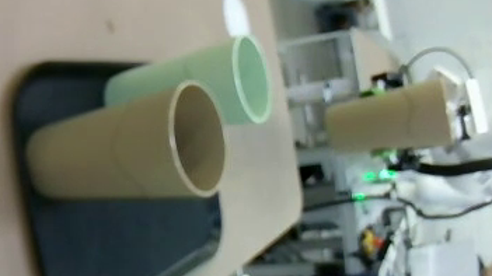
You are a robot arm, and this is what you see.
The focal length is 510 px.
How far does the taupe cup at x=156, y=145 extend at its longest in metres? 0.168 m
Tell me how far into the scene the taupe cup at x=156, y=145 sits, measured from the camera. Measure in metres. 0.350 m
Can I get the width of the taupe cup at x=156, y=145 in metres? 0.072 m
